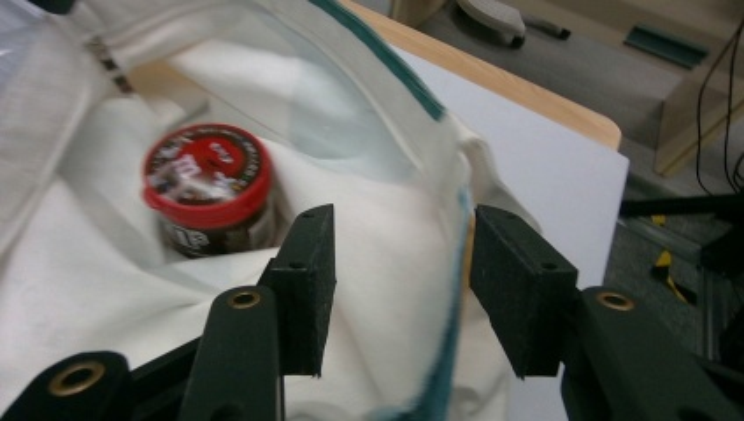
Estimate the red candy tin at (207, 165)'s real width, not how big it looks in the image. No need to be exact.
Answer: 60 mm.
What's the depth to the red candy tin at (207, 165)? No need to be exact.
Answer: 198 mm.
